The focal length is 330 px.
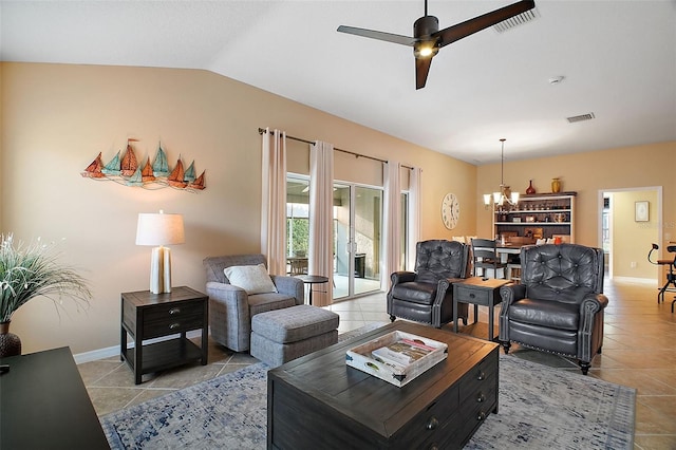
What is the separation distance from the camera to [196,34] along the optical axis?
119 inches

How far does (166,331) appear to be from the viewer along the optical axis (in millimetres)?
2797

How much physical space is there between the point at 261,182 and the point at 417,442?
3.52 metres

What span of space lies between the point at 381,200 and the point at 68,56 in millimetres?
4834

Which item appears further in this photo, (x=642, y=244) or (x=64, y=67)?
(x=642, y=244)

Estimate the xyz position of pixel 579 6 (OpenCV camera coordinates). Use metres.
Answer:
(1.93, -1.75, 2.64)

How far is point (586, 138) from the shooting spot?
21.3 ft

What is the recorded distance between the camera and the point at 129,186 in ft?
10.9

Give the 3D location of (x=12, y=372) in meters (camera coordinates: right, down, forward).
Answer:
(-1.61, 0.73, 1.63)

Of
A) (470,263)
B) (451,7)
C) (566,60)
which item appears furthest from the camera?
(470,263)

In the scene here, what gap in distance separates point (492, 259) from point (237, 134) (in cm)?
488

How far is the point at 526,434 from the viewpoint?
80.9 inches

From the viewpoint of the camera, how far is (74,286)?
3.03 m

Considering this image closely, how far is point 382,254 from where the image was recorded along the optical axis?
247 inches

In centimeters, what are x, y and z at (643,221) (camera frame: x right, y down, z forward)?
(751, -9, 810)

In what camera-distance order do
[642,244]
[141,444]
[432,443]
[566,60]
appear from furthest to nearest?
1. [642,244]
2. [566,60]
3. [141,444]
4. [432,443]

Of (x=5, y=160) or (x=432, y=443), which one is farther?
(x=5, y=160)

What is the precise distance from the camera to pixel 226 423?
2.16m

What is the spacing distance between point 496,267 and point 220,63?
5.63 meters

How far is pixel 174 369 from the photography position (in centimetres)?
293

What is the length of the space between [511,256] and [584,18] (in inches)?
211

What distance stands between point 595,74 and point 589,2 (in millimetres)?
1522

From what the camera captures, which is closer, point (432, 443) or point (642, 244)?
point (432, 443)
